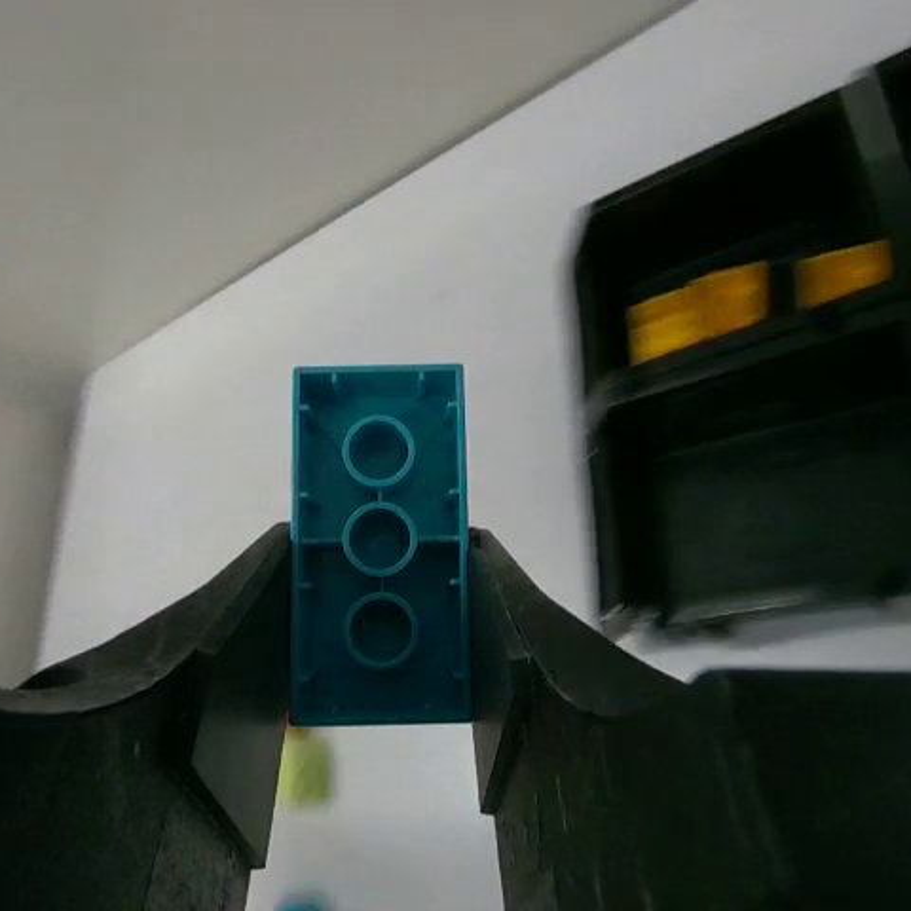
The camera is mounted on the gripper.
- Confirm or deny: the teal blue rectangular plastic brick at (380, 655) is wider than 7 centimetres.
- no
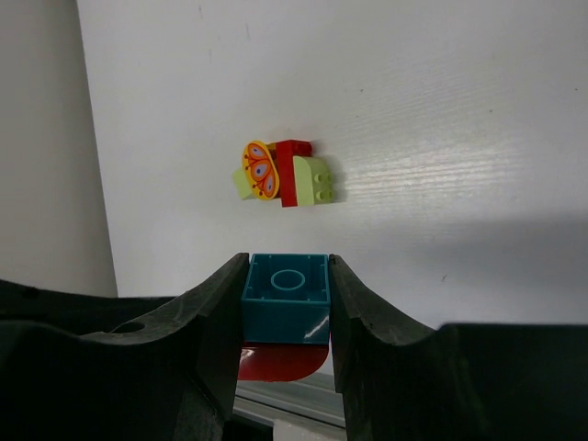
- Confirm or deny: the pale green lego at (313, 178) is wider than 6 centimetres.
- no
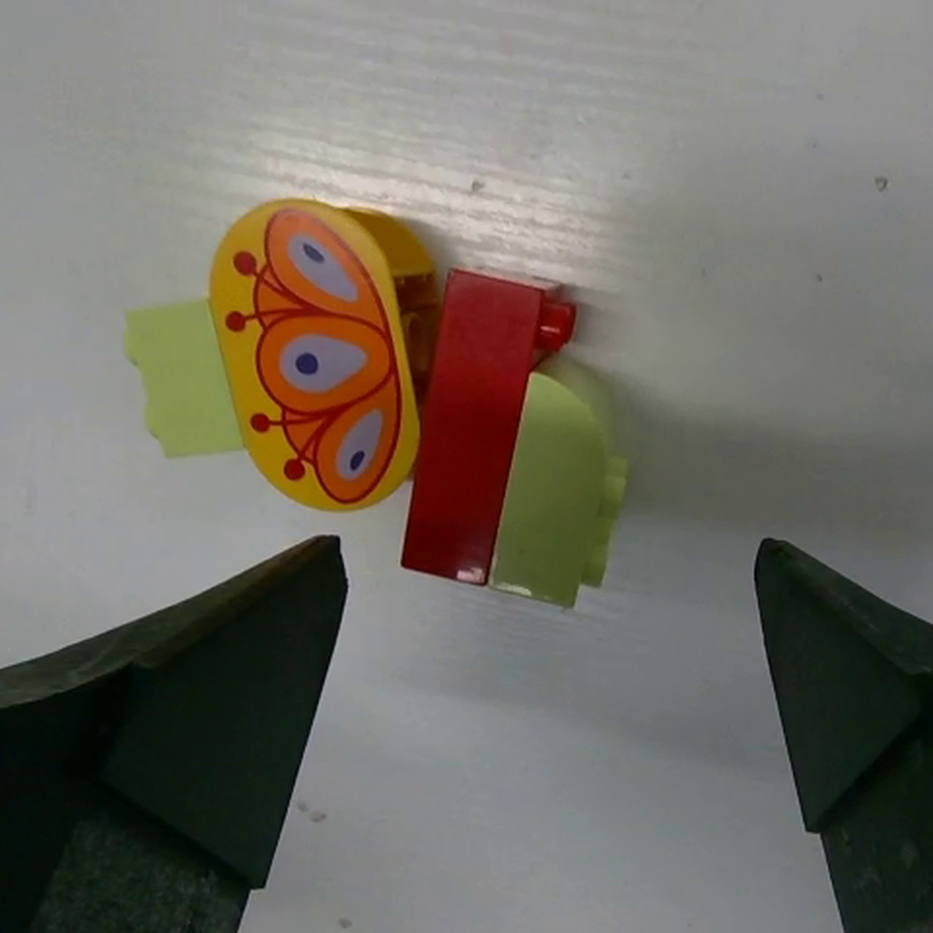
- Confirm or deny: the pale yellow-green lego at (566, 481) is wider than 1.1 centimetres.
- yes
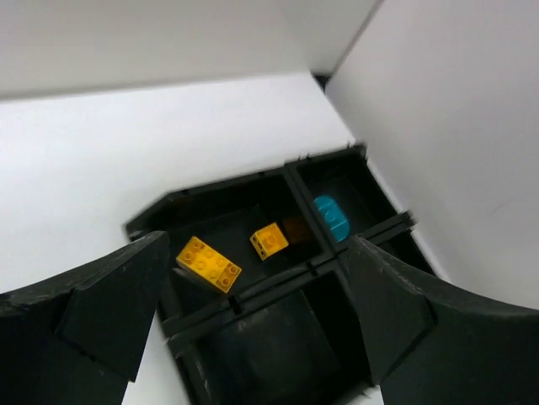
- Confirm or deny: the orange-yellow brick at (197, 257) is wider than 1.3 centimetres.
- yes
